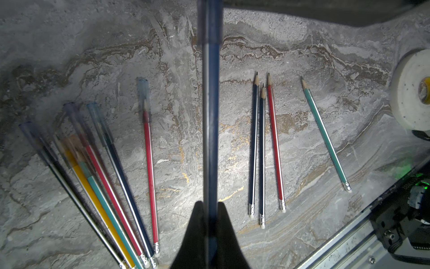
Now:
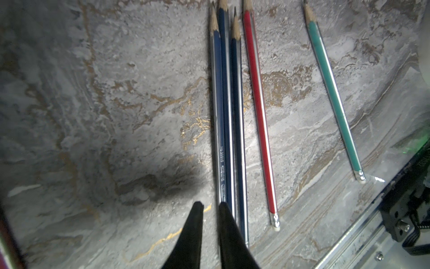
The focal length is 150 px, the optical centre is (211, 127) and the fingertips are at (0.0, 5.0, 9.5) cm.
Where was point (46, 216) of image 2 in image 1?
[168, 176]
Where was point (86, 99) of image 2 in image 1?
[193, 123]
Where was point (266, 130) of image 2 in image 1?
[278, 146]
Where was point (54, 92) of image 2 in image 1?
[182, 119]
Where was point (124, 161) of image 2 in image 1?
[203, 154]
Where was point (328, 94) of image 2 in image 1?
[319, 128]
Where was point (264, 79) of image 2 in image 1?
[277, 117]
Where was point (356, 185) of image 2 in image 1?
[345, 194]
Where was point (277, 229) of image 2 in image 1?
[284, 212]
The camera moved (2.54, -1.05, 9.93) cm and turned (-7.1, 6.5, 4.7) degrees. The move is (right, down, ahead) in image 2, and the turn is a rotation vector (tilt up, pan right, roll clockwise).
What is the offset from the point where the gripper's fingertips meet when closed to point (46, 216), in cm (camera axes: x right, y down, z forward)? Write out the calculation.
In image 1: (168, 176)
Lens distortion: small
With the camera's turn undone = (168, 176) rotated by (7.1, -6.5, -4.7) degrees = (154, 162)
Disparity in x = 154 - 46 = 108 px
Pixels from centre = 154 - 211 = -57 px
Depth = (focal length * move right - pixels from centre * move ahead) / disparity = (150 * 2.54 - (-57) * 9.93) / 108 = (381 - (-566.01)) / 108 = 947.01 / 108 = 8.8 cm
Right of the camera ~ -9.7 cm
Down from the camera ~ 4.9 cm
From the fingertips = (right, down, depth) - fingertips = (-9.7, 4.9, 8.8) - (0.0, 5.0, 9.5) = (-9.7, -0.1, -0.7) cm
Is that point where the fingertips would close? no
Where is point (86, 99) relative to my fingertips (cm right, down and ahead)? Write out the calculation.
In image 1: (193, 123)
Lens distortion: small
With the camera's turn undone = (193, 123) rotated by (7.1, -6.5, -4.7) degrees = (174, 106)
Disparity in x = 174 - 86 = 88 px
Pixels from centre = 174 - 211 = -37 px
Depth = (focal length * move right - pixels from centre * move ahead) / disparity = (150 * 2.54 - (-37) * 9.93) / 88 = (381 - (-367.41)) / 88 = 748.41 / 88 = 8.5 cm
Right of the camera = (x - centre x) * depth / focal length = (86 - 211) * 8.5 / 150 = -7.1 cm
Down from the camera = (y - centre y) * depth / focal length = (99 - 127) * 8.5 / 150 = -1.6 cm
From the fingertips = (right, down, depth) - fingertips = (-7.1, -1.6, 8.5) - (0.0, 5.0, 9.5) = (-7.1, -6.6, -1.0) cm
Is that point where the fingertips would close? no
